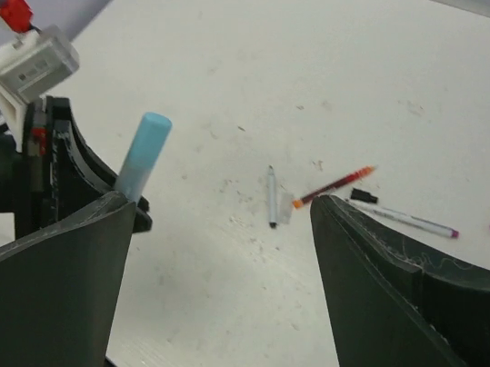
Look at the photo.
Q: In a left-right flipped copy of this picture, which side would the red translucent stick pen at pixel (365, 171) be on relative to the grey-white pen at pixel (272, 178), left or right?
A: left
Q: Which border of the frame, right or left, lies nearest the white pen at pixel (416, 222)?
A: right
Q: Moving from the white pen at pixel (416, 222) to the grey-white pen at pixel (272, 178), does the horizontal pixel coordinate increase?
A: no
